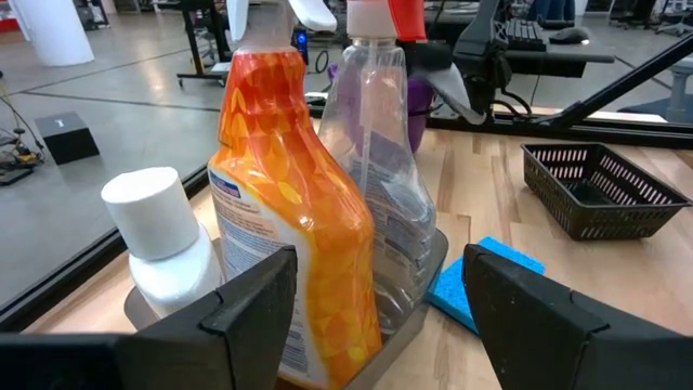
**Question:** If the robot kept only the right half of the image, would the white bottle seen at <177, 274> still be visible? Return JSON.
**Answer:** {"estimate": "no"}

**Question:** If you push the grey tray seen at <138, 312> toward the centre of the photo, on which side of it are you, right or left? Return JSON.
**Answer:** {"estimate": "left"}

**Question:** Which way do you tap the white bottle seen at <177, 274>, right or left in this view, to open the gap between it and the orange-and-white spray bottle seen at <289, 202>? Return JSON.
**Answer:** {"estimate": "left"}

